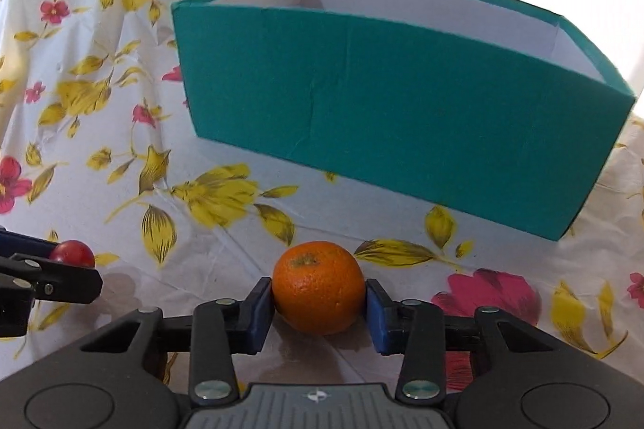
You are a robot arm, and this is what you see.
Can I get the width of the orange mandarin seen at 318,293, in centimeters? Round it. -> about 3 cm
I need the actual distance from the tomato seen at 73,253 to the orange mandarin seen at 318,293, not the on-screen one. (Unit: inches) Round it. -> about 5 in
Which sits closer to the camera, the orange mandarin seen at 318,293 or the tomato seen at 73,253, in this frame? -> the orange mandarin
